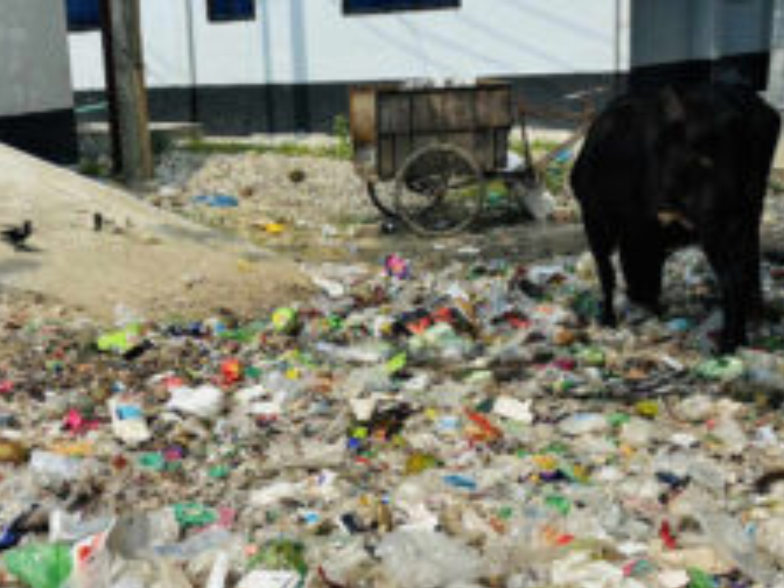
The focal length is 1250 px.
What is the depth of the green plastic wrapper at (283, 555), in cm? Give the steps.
Opposite edges: (251, 558), (309, 566)
Real size ≈ 18.7 cm
Size in pixels = √((309 − 251)² + (566 − 558)²) = 59 px
Depth = focal length × real size / size in pixels = 1250 × 18.7 / 59 = 396.2 cm
